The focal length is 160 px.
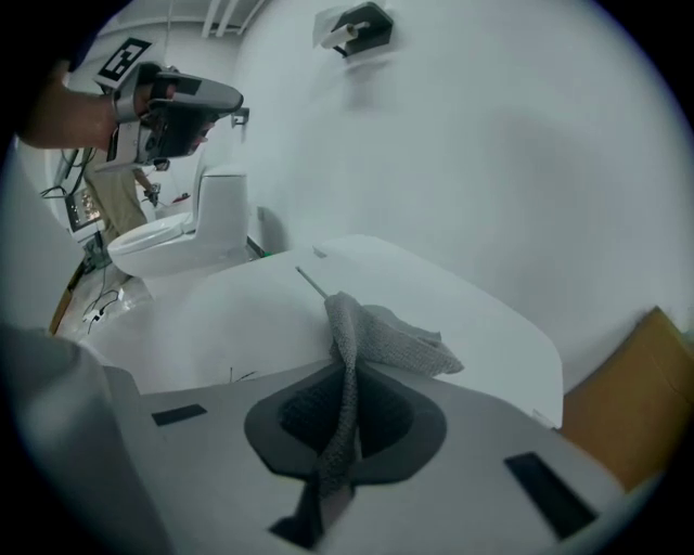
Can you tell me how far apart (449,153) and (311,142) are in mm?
476

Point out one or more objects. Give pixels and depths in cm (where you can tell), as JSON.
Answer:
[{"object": "lid", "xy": [465, 299], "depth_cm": 20.1}, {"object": "cloth", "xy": [373, 336], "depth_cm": 11.8}, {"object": "dark wall fixture", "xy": [357, 26]}]

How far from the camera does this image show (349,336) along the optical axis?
11.5 centimetres

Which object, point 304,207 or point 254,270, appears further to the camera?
point 304,207

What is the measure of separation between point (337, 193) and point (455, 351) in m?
0.511

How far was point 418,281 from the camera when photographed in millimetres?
224

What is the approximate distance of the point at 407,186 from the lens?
334 millimetres

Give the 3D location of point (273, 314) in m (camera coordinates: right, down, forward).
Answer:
(-0.075, 0.036, 0.153)

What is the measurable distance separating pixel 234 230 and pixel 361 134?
618mm

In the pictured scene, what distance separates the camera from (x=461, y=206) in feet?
0.886

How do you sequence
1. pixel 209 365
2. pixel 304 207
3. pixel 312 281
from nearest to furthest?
pixel 209 365 < pixel 312 281 < pixel 304 207

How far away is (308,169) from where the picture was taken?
0.540 meters

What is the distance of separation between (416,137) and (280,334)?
1.418 ft

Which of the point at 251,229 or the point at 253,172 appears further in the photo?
the point at 251,229

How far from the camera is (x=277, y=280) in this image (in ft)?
0.642

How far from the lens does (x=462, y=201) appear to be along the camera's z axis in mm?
265

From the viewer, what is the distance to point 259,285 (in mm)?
184

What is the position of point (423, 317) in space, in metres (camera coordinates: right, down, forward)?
(0.081, 0.042, 0.169)
